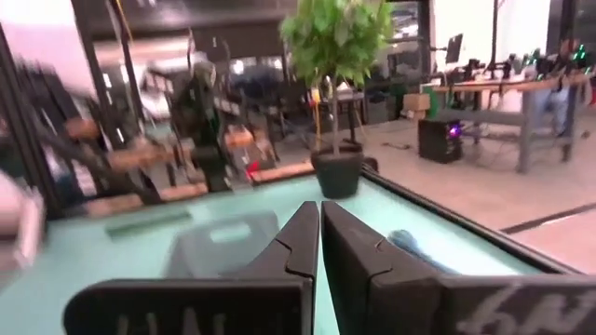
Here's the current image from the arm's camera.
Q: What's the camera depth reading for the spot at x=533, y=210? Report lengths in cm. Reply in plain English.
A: The spot at x=533, y=210 lies at roughly 223 cm from the camera.
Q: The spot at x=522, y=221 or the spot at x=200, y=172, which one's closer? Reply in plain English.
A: Between the spot at x=200, y=172 and the spot at x=522, y=221, the one more in the foreground is the spot at x=200, y=172.
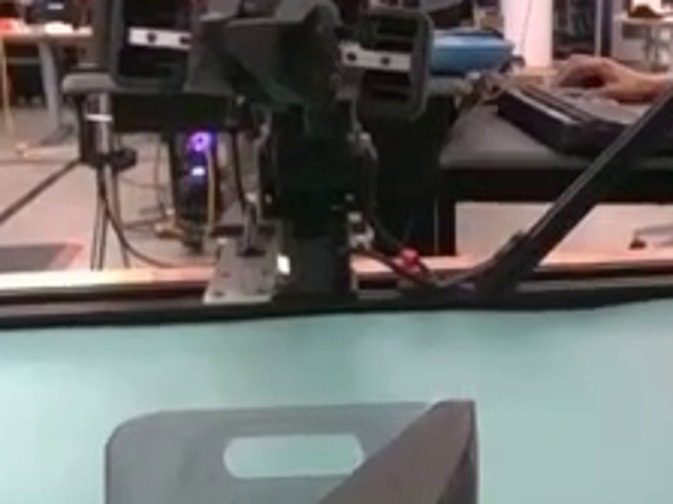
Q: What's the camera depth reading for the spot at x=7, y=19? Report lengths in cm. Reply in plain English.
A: The spot at x=7, y=19 lies at roughly 502 cm from the camera.
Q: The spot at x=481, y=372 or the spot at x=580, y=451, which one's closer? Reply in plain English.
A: Between the spot at x=580, y=451 and the spot at x=481, y=372, the one more in the foreground is the spot at x=580, y=451.
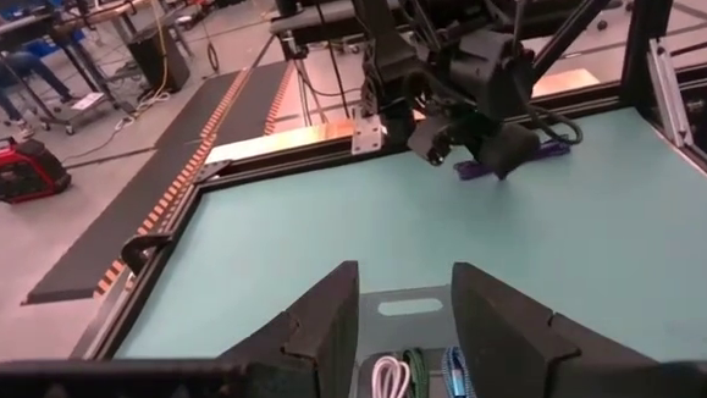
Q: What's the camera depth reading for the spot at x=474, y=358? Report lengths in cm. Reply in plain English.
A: The spot at x=474, y=358 lies at roughly 9 cm from the camera.
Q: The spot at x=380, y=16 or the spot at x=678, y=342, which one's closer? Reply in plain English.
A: Between the spot at x=678, y=342 and the spot at x=380, y=16, the one more in the foreground is the spot at x=678, y=342.
